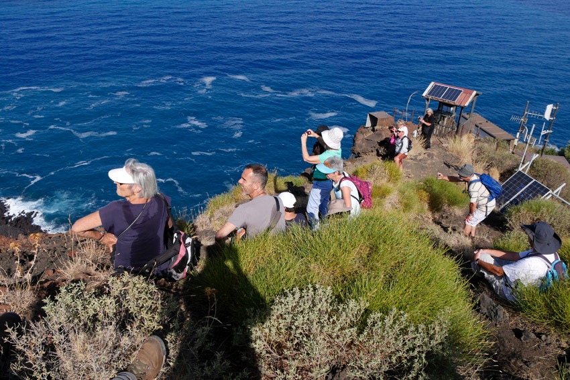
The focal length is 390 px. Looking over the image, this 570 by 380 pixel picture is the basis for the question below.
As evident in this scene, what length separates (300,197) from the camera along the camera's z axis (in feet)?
37.1

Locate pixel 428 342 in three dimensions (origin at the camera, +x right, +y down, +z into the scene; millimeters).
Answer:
(1370, 1463, 3750)

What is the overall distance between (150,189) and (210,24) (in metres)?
81.4

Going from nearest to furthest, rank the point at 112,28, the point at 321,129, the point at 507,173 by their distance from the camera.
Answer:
the point at 321,129 → the point at 507,173 → the point at 112,28

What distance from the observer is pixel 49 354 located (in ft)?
10.4

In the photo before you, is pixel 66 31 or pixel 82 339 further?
pixel 66 31

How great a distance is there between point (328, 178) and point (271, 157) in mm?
27043

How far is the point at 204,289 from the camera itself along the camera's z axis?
4.54m

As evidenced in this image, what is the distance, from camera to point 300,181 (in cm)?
1288

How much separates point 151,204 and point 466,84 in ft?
179

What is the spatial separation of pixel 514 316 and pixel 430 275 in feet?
5.52

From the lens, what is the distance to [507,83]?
5331 centimetres

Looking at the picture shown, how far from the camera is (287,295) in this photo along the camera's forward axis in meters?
4.18

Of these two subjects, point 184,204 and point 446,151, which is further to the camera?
point 184,204

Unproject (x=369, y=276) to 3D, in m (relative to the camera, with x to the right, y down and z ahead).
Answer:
(0.98, 1.00, 4.54)

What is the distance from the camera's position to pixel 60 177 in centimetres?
3016

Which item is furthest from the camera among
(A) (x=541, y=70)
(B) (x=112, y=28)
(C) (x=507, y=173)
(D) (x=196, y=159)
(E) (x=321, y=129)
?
(B) (x=112, y=28)

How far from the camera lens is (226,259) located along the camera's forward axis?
4.84 meters

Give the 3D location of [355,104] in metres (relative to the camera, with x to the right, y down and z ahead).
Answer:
(8.00, -9.71, 44.34)

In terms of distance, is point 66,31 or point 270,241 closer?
point 270,241

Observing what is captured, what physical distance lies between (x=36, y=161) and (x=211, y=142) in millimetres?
14220

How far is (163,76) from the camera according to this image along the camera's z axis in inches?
1969

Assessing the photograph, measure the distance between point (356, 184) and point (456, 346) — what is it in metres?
3.19
